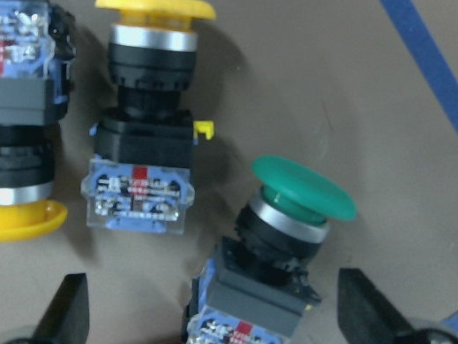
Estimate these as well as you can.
> What's the range from the camera to the green button at (294, 189)? No need to be exact.
13cm
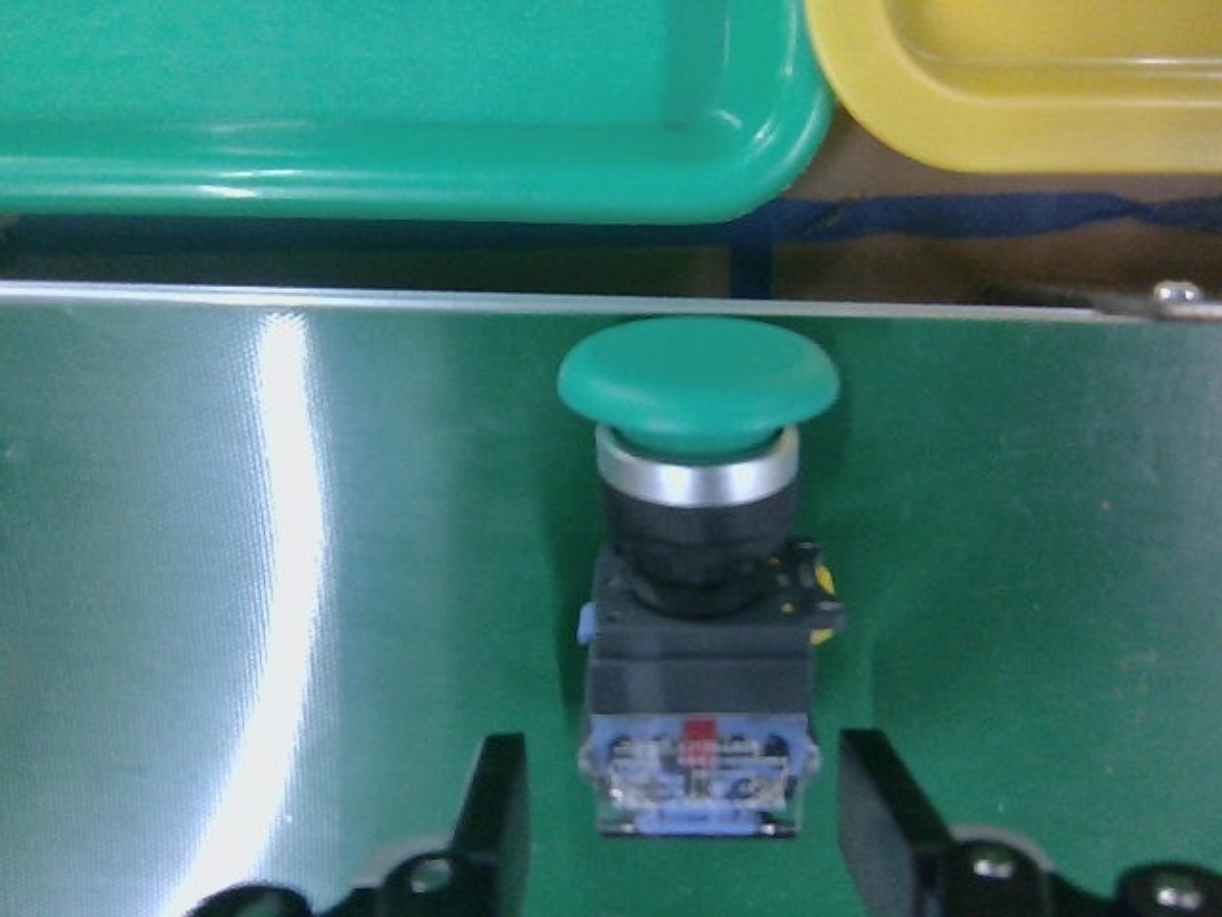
> What's the range from the camera to the green tray at (422, 109)? No need to be exact.
20cm
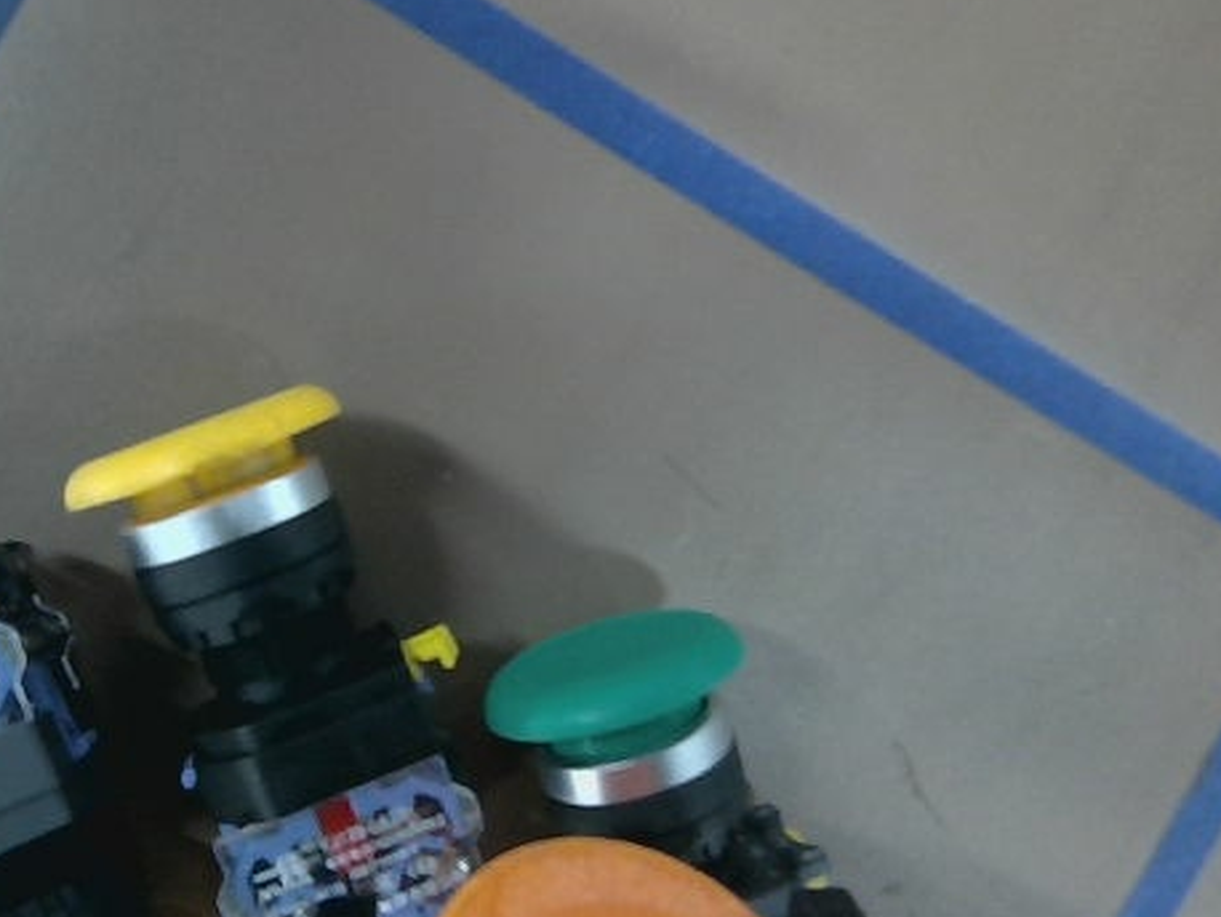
> What's the range from the camera to the green button at (617, 686)? No need to be exact.
17cm
